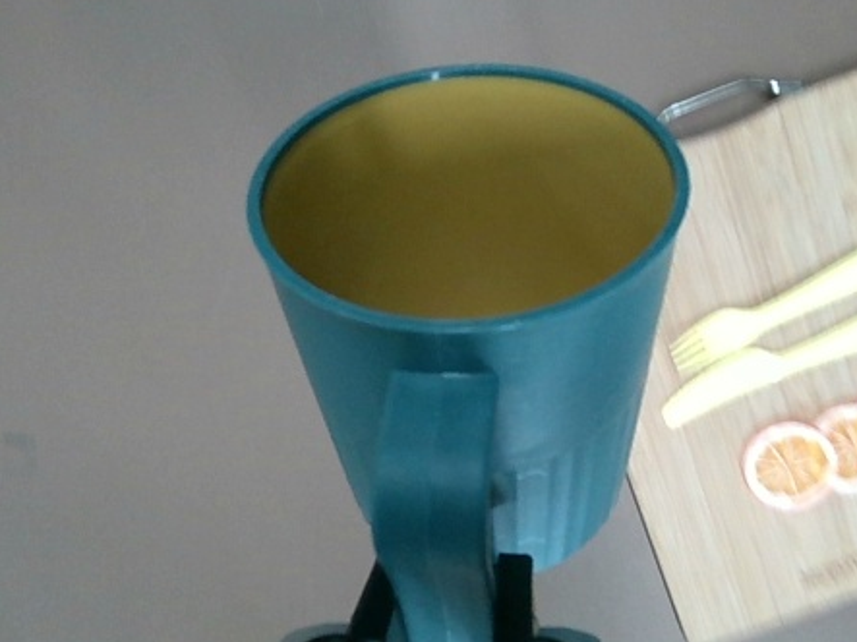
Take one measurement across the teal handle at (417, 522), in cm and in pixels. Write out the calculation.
Actual size ≈ 1.9 cm
Endpoints: (372, 522), (488, 523)
Apparent size = √((488 − 372)² + (523 − 522)²) = 116 px
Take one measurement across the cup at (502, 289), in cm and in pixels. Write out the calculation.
Actual size ≈ 12.4 cm
Endpoints: (421, 73), (594, 532)
Apparent size = √((594 − 421)² + (532 − 73)²) = 491 px
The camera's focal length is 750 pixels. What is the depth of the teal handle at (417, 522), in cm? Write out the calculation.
Depth = focal length × actual size / apparent size = 750 × 1.9 / 116 = 12.3 cm
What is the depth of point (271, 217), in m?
0.154
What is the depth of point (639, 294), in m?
0.134
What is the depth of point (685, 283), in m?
0.459
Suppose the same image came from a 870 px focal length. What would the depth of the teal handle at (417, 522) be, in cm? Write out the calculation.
Depth = focal length × actual size / apparent size = 870 × 1.9 / 116 = 14.2 cm
